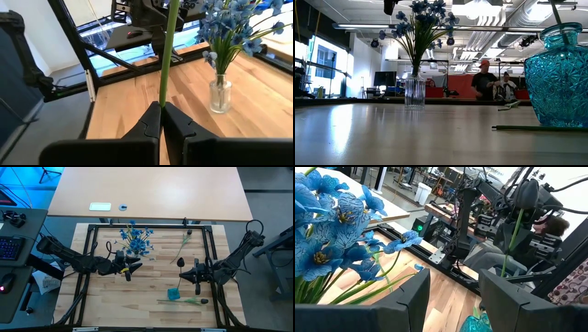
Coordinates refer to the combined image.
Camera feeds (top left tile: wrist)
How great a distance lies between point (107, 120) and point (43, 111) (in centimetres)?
237.7

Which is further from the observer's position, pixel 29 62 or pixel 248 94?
pixel 29 62

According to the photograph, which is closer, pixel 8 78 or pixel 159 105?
pixel 159 105

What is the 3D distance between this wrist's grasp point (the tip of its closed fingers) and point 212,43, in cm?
24.4

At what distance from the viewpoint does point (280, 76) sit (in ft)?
1.685

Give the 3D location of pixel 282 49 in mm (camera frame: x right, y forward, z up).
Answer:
(597, 659, 149)

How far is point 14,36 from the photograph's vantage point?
0.620m

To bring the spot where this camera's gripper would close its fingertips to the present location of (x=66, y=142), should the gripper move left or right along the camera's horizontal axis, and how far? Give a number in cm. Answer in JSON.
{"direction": "left", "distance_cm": 3.0}

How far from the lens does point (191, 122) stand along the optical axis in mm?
72

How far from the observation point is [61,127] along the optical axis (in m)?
1.895

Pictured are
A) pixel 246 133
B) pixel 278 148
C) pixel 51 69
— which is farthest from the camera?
pixel 51 69

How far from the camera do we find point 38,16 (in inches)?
113.00

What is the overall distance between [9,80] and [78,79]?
104.0 cm

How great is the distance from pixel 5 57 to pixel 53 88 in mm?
2087

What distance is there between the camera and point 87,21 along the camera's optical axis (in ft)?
9.529

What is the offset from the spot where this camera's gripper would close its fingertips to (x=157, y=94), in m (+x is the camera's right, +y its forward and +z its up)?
(0.024, 0.489, -0.028)

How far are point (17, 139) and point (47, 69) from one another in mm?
1904

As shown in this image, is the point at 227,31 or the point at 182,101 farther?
the point at 182,101

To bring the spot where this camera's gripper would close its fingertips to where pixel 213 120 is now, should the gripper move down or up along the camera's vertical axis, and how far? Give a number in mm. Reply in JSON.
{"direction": "down", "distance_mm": 92}

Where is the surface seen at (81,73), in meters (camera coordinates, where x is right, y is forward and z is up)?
(-1.442, 3.129, 0.189)

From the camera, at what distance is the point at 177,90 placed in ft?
1.926

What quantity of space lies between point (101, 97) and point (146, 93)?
0.217 meters

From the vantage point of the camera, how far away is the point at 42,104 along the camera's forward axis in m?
2.518

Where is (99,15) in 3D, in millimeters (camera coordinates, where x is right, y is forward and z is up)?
(-988, 2901, 1312)

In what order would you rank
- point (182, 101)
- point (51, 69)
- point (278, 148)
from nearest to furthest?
point (278, 148) < point (182, 101) < point (51, 69)

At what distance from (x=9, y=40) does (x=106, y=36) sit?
1.557 m

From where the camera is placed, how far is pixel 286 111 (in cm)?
40.0
